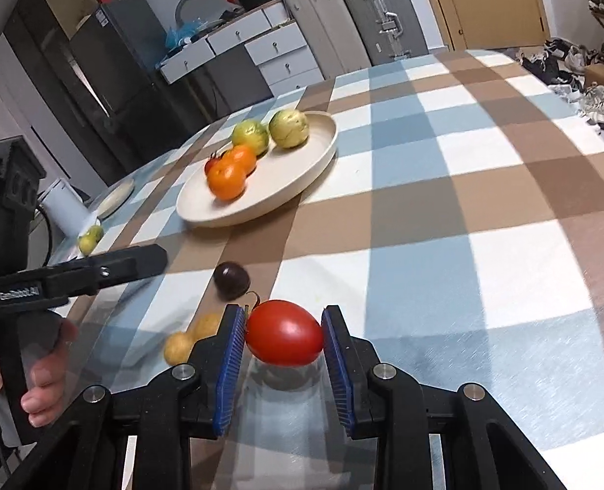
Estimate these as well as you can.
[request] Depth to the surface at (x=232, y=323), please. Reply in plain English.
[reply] 0.11 m from the camera.
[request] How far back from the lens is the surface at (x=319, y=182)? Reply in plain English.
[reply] Estimated at 0.28 m.
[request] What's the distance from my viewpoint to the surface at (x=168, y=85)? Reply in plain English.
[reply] I'd estimate 1.81 m.
